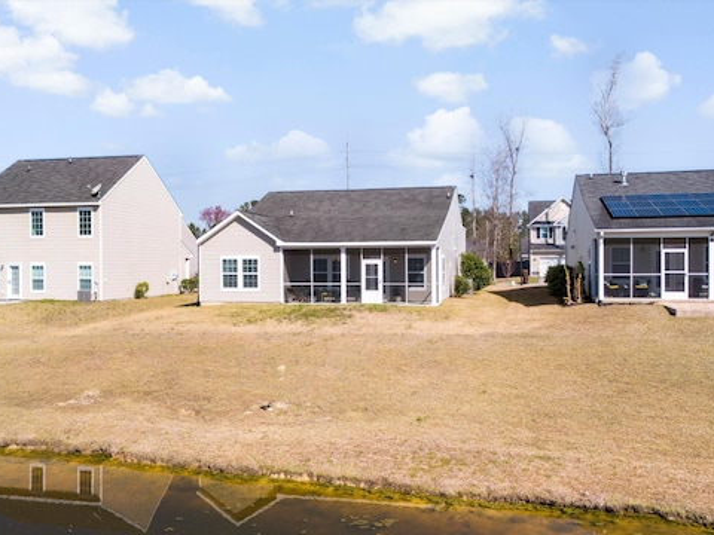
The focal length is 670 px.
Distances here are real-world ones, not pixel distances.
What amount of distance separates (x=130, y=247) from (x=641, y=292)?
25.3 m

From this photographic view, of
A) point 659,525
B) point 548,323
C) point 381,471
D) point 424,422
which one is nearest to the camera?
point 659,525

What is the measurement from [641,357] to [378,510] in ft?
34.4

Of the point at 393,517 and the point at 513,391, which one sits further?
the point at 513,391

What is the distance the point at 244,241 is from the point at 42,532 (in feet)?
69.6

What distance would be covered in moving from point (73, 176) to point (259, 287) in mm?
14306

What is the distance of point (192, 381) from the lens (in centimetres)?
1670

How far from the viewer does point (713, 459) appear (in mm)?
10864

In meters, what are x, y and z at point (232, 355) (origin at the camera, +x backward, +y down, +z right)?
(-19.11, 2.52, -3.54)

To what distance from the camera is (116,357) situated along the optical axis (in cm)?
1919

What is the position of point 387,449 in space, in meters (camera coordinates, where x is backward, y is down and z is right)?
(-11.72, 3.18, 0.53)

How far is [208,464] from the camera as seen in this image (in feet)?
38.0

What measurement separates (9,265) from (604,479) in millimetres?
32928

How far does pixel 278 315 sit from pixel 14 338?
920 centimetres

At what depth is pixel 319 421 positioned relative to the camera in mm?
13556

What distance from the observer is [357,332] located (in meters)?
22.7

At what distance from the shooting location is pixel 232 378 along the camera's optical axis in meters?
16.9

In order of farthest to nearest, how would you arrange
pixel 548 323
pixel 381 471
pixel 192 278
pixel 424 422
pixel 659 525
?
pixel 192 278 → pixel 548 323 → pixel 424 422 → pixel 381 471 → pixel 659 525

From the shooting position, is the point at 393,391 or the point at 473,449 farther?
the point at 393,391

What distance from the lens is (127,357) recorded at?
1919 cm

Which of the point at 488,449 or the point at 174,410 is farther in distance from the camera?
the point at 174,410

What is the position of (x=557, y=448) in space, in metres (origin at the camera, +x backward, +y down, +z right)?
(-11.63, 3.12, 3.45)

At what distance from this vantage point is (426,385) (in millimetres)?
15843
